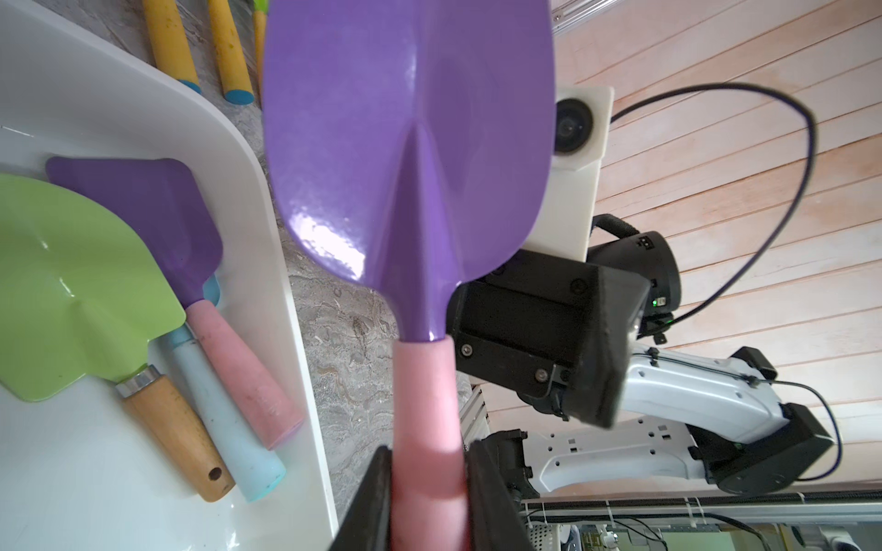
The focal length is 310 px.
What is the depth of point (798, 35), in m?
0.559
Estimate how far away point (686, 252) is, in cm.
62.8
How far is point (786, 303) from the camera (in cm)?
57.2
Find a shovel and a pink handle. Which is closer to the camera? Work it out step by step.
Shovel: pixel (409, 111), depth ≈ 7.4 cm
Pink handle: pixel (268, 408), depth ≈ 18.9 cm
Comparison: 7.4 < 18.9
Closer: shovel
